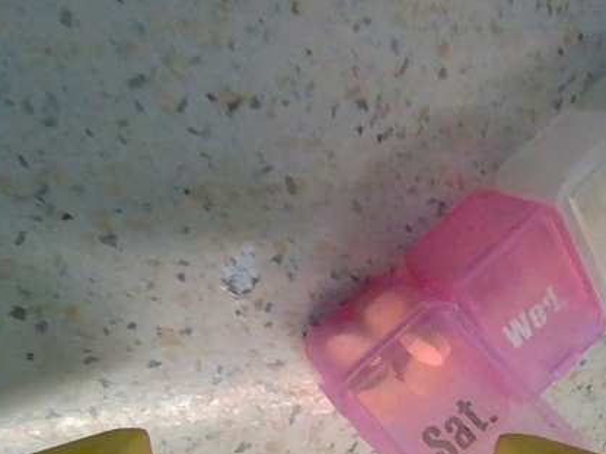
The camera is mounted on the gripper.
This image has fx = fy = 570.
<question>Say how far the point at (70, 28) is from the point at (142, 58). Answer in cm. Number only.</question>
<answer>1.1</answer>
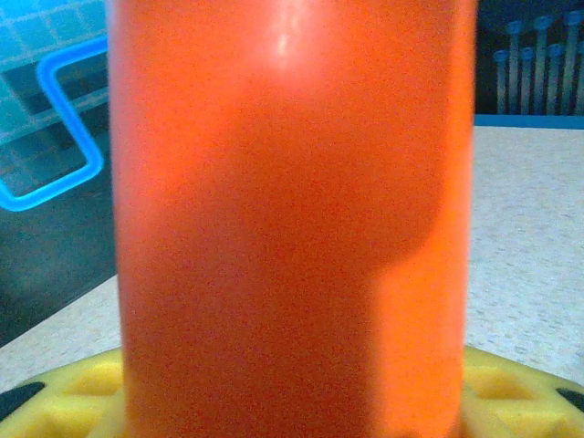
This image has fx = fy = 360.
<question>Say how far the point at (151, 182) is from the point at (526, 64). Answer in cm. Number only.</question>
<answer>66.0</answer>
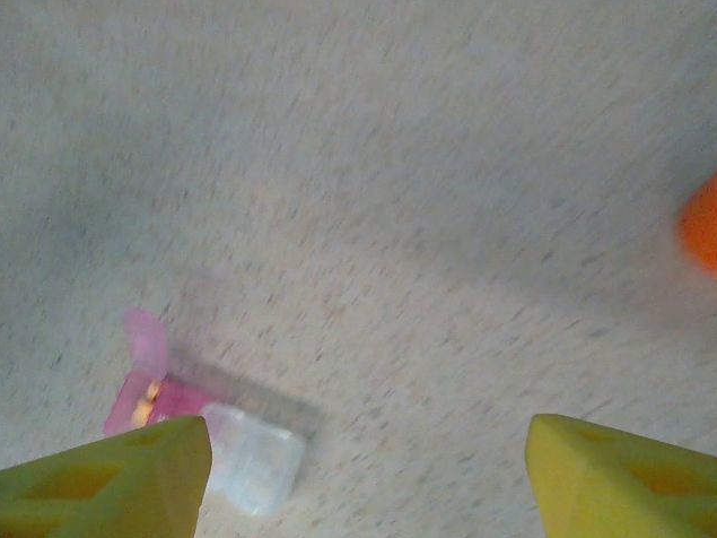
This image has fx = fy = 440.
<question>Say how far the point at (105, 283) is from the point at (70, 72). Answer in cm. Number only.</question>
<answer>21.7</answer>
